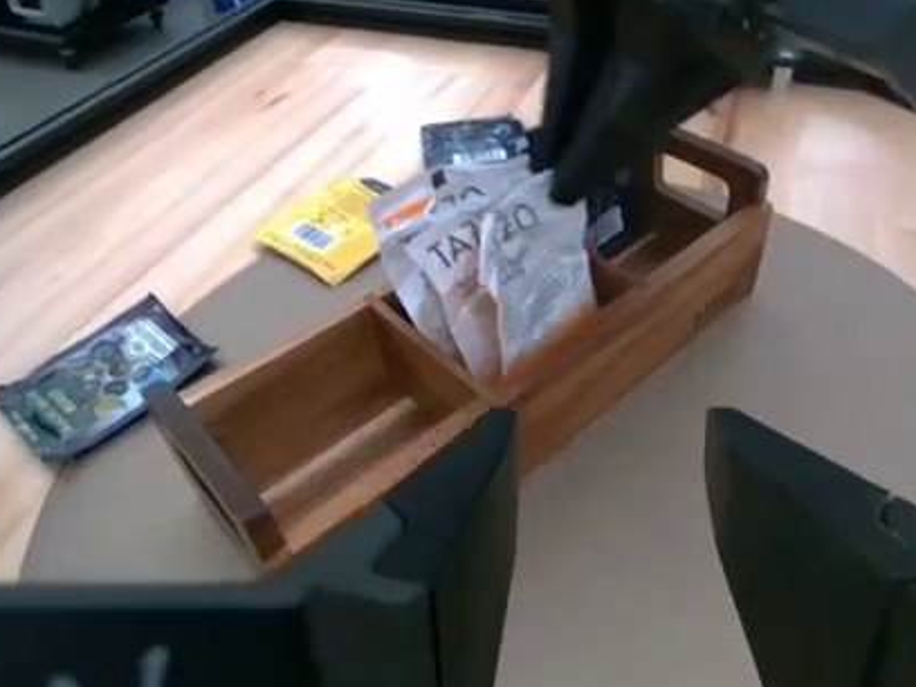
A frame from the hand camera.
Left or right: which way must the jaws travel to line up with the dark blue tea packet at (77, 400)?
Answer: Left
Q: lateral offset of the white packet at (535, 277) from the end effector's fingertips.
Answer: Left: 16 mm
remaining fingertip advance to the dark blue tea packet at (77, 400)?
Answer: 168 mm
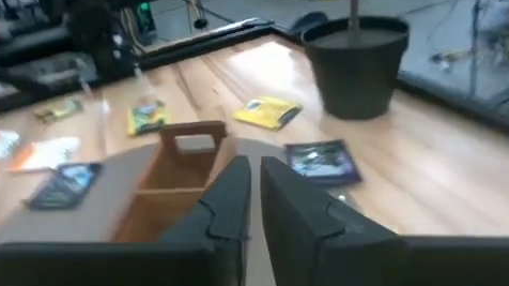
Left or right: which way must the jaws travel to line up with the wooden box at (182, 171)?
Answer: Left
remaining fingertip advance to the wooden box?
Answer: 228 mm
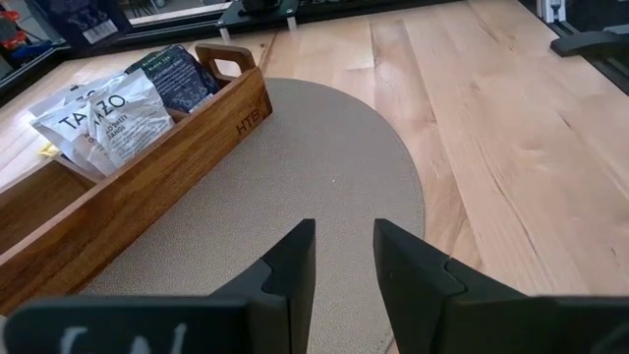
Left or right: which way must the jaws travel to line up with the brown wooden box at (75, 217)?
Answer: Left
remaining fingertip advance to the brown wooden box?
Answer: 75 mm
